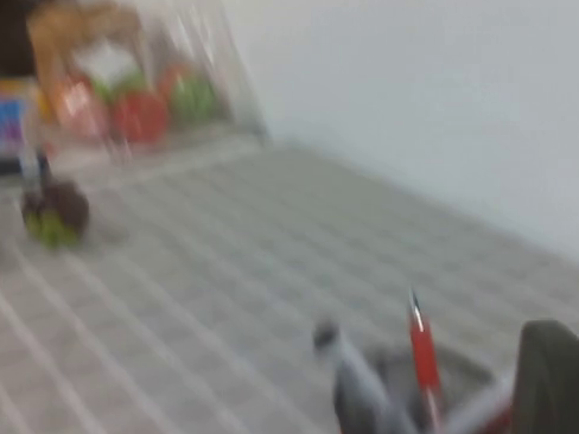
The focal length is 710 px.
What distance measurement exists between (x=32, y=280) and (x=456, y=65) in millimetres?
483

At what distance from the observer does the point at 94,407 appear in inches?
19.75

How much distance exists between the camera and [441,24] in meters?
0.777

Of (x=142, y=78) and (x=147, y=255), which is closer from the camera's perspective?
(x=147, y=255)

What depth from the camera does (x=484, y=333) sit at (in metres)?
0.591

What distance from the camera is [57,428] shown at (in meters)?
0.482

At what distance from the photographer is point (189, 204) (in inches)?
33.23

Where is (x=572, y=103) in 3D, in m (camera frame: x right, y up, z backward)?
(0.260, 0.104, -0.664)

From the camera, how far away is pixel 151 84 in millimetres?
1149

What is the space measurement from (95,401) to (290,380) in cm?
13.9

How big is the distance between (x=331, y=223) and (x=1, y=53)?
3.658ft

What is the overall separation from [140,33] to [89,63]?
0.123 metres

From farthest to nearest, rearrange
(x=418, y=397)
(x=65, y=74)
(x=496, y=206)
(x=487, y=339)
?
(x=65, y=74) → (x=496, y=206) → (x=487, y=339) → (x=418, y=397)

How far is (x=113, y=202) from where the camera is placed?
852 millimetres

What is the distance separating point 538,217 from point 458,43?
201mm

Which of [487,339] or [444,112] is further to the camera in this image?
[444,112]

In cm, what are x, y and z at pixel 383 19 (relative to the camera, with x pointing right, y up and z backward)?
(11.0, 23.1, -85.0)

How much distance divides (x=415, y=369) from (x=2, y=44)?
1.462m

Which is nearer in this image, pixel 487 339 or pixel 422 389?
pixel 422 389

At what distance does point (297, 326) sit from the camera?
596mm

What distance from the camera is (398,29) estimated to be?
0.833 metres

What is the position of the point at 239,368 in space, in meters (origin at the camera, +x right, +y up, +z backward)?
(-0.038, -0.115, -0.542)

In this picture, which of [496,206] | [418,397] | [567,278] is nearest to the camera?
[418,397]
